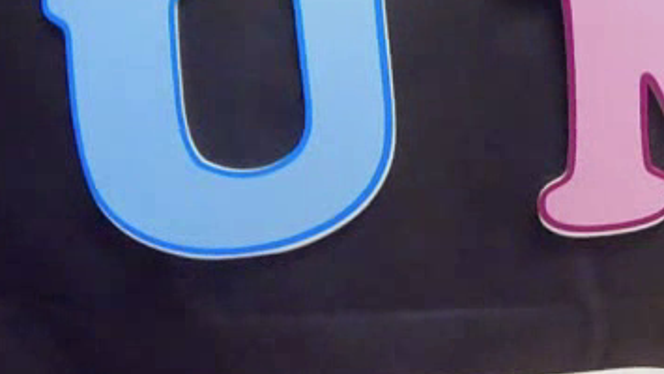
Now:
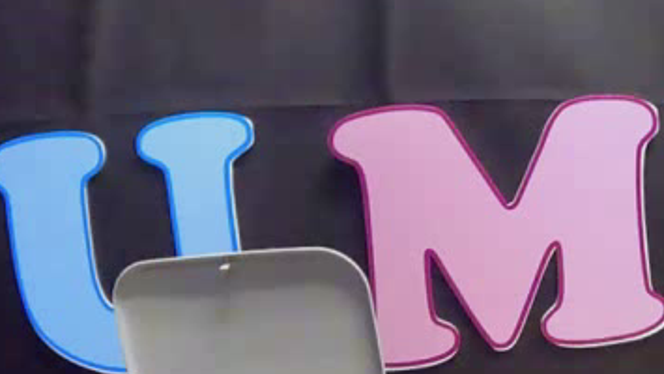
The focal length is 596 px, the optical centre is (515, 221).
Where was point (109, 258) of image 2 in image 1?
[205, 93]
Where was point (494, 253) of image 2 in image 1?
out of view
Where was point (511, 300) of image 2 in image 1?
out of view
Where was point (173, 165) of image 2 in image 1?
out of view
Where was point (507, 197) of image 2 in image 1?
out of view
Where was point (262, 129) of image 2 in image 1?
out of view
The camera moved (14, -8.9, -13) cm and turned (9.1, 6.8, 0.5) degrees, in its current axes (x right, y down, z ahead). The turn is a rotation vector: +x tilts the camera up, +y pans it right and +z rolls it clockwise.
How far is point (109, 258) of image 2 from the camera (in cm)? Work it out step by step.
Same point in image 1: (205, 93)
Lens distortion: too large to triangulate
Depth ≈ 54.7 cm
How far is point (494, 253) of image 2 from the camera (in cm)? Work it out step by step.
Same point in image 1: out of view, so can't triangulate
Depth ≈ 63.5 cm
